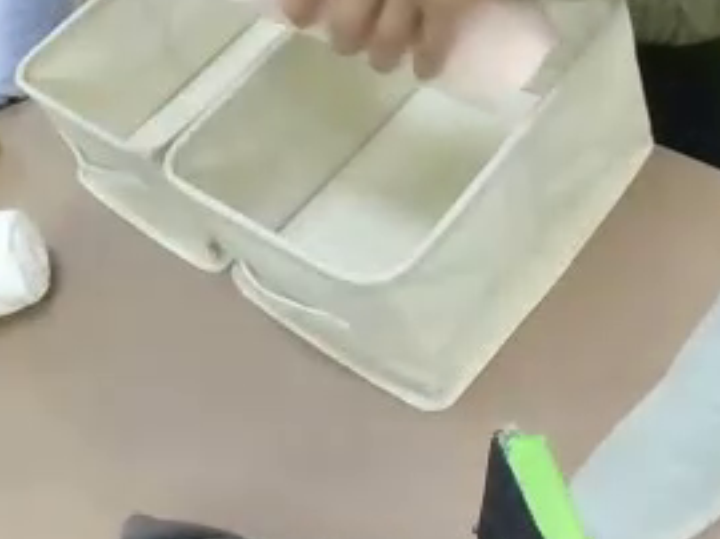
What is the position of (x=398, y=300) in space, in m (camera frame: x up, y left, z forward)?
(-0.017, -0.022, 0.540)

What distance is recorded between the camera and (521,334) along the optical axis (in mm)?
652

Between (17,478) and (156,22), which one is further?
(156,22)

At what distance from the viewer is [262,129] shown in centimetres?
70.3

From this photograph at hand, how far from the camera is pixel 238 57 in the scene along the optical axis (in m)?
0.918

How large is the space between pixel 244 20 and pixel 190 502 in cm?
49.6

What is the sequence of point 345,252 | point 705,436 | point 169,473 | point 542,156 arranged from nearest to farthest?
point 705,436, point 542,156, point 169,473, point 345,252

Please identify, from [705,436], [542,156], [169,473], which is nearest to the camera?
[705,436]

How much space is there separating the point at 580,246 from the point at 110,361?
365mm

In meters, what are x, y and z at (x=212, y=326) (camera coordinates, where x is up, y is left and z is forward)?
(-0.044, 0.112, 0.730)

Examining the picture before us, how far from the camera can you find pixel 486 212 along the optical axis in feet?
1.844

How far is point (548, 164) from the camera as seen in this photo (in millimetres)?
593

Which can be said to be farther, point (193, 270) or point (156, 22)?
point (156, 22)

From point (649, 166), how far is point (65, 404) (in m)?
0.480

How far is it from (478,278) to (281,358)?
17.9 centimetres

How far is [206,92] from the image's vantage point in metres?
0.896

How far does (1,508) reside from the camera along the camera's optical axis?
2.213 feet

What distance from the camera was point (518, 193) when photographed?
57.9 cm

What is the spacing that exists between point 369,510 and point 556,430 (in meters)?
0.128

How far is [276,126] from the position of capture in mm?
713

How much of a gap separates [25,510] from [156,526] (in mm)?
172

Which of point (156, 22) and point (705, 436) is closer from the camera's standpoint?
point (705, 436)

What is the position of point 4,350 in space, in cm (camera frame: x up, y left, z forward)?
(-7.1, 29.6, 77.2)
